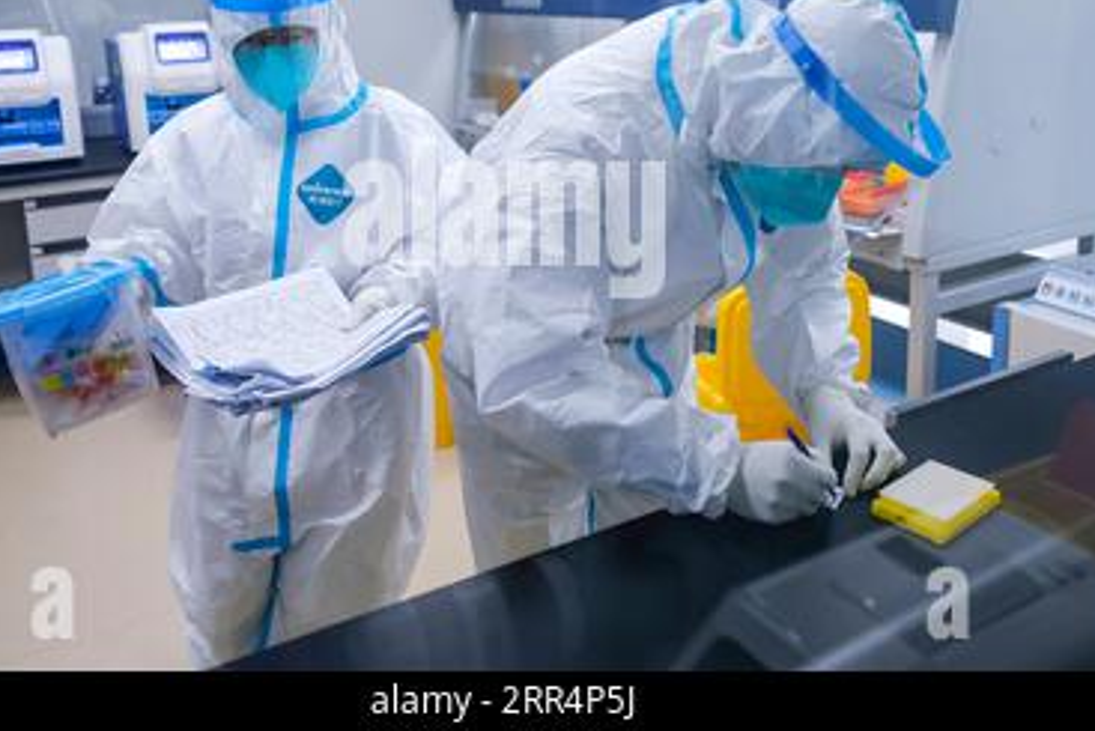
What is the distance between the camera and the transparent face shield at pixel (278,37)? 224 centimeters
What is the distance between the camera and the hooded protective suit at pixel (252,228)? 217 centimeters
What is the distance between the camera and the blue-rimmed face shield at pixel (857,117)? 160 centimeters
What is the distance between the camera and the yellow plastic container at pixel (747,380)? 278 centimeters
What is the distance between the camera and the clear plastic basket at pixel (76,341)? 196 centimeters
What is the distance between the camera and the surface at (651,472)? 163 centimeters
